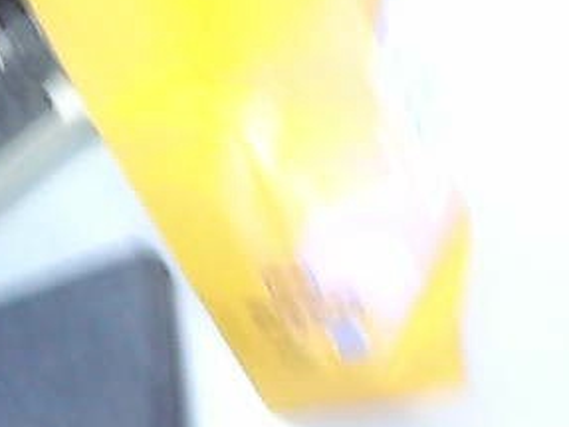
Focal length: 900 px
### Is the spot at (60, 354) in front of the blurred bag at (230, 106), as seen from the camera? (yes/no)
No.

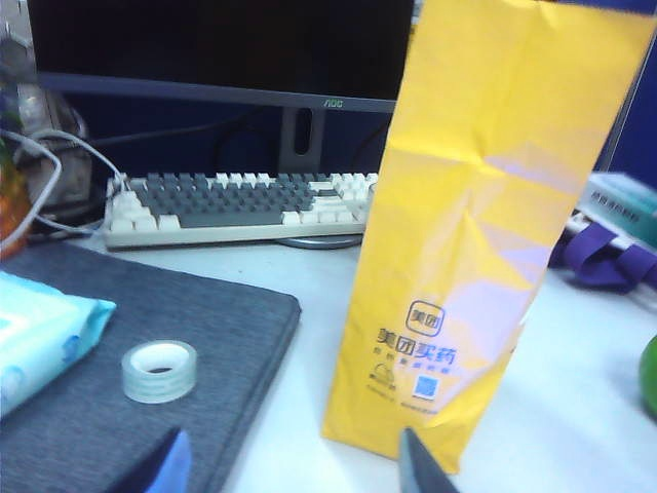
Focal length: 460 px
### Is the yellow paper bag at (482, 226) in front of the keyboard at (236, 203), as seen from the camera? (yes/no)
Yes.

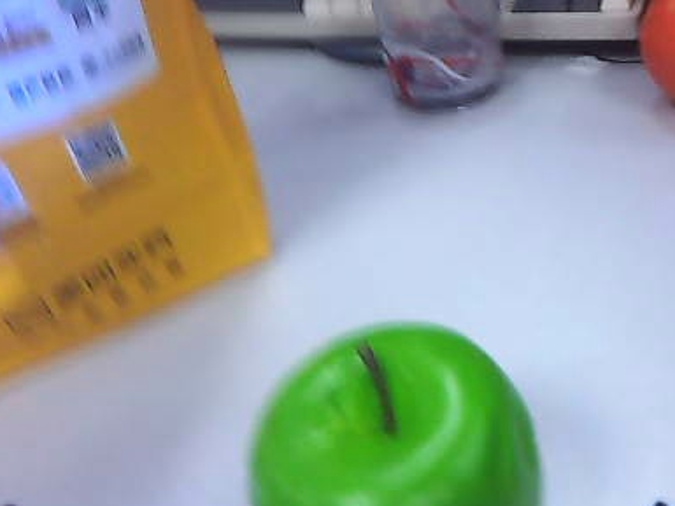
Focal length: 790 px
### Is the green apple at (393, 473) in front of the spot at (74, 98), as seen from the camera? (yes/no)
Yes.

